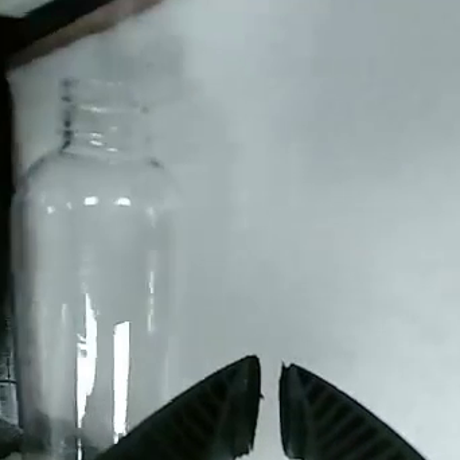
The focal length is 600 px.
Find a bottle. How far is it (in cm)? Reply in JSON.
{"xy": [94, 203], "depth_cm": 17.6}
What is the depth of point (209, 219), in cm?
17.9
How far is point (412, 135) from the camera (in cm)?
17.0
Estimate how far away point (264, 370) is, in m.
0.191
